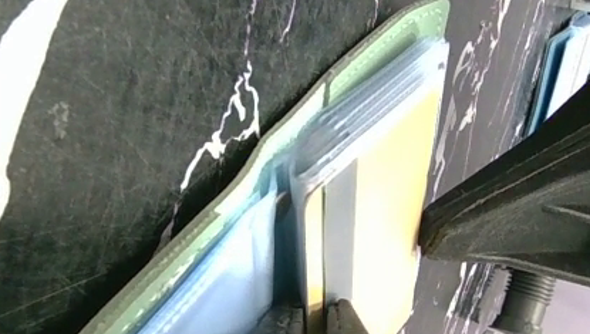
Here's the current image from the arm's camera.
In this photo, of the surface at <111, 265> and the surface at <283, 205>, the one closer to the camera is the surface at <111, 265>.
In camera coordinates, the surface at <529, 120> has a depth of 17.2 inches.
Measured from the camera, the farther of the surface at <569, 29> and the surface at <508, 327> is the surface at <508, 327>.
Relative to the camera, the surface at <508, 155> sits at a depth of 7.0 inches.
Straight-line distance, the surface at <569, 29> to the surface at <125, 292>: 17.4 inches.
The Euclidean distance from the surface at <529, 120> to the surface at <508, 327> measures 9.6 inches.
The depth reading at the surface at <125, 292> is 3.6 inches.
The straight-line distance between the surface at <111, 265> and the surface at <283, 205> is 1.7 inches.
